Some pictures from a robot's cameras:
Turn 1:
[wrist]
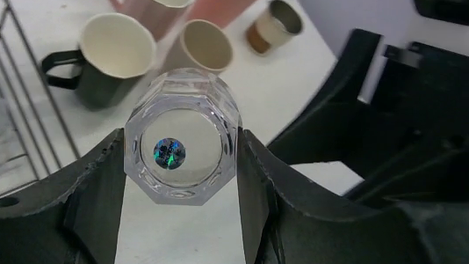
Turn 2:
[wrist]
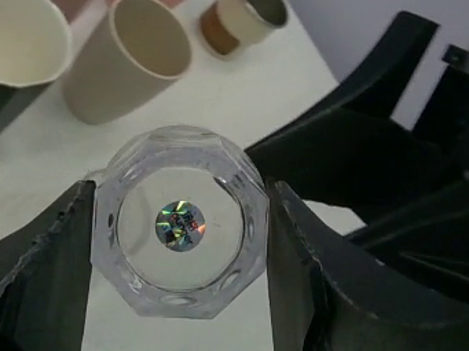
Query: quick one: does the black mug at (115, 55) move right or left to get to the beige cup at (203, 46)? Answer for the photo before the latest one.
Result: right
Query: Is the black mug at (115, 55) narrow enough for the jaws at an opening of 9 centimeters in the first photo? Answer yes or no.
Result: yes
